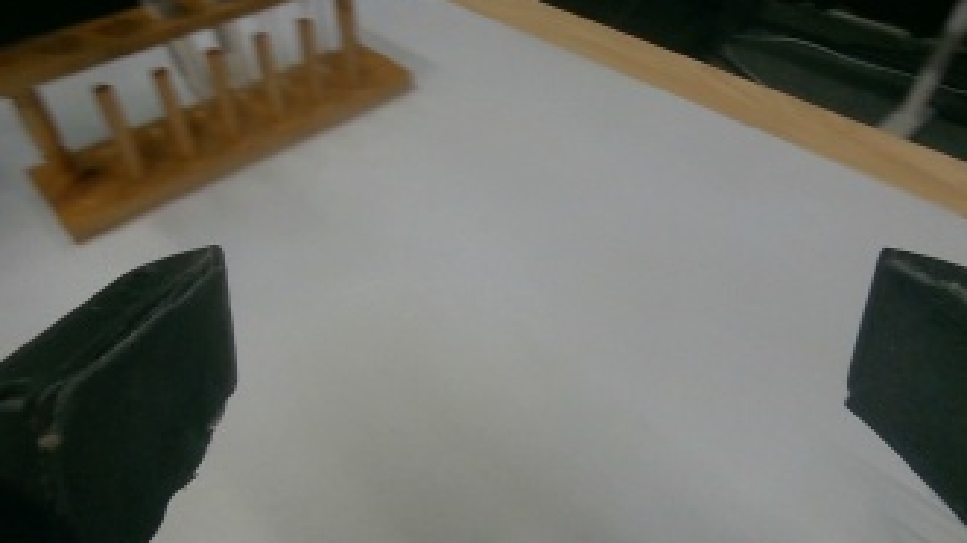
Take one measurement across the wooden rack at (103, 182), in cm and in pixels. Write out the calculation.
Actual size ≈ 20.2 cm
Edges: (36, 145), (358, 38)
Size in pixels = √((358 − 36)² + (145 − 38)²) = 339 px
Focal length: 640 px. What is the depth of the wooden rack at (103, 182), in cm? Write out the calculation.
Distance from the camera = focal length × actual size ÷ size in pixels = 640 × 20.2 ÷ 339 = 38.1 cm
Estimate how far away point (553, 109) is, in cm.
44.5
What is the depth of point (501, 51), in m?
0.510
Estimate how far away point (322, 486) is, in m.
0.245
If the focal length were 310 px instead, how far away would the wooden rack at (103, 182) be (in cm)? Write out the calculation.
Distance from the camera = focal length × actual size ÷ size in pixels = 310 × 20.2 ÷ 339 = 18.5 cm
